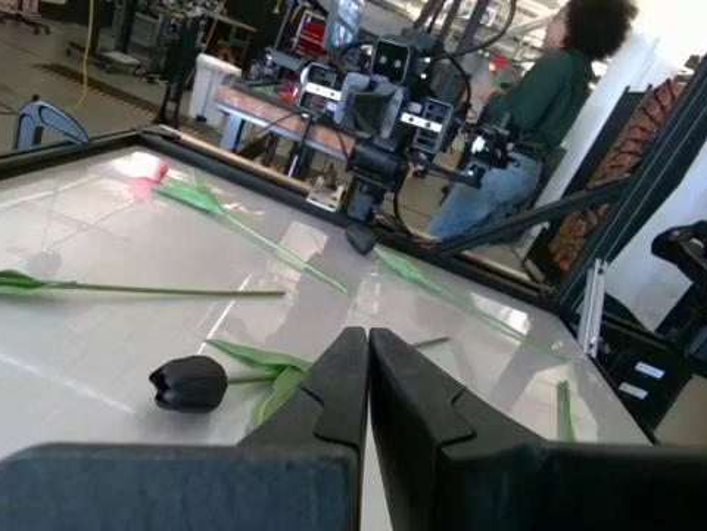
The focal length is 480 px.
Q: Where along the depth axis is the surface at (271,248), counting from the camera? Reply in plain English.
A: As far as I can tell, the surface at (271,248) is 575 mm from the camera.
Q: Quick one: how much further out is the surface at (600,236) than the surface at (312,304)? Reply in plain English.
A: The distance from the camera to the surface at (600,236) exceeds that to the surface at (312,304) by 245 mm.
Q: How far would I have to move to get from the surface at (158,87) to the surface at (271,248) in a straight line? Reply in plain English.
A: Measured point to point, the surface at (158,87) and the surface at (271,248) are 5026 mm apart.
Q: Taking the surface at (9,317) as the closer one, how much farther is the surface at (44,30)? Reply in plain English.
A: Depth-wise, the surface at (44,30) exceeds the surface at (9,317) by 4408 mm.
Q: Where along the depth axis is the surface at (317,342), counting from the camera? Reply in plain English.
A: The estimated depth of the surface at (317,342) from the camera is 432 mm.
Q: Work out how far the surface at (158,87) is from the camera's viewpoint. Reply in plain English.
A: The depth of the surface at (158,87) is 4844 mm.
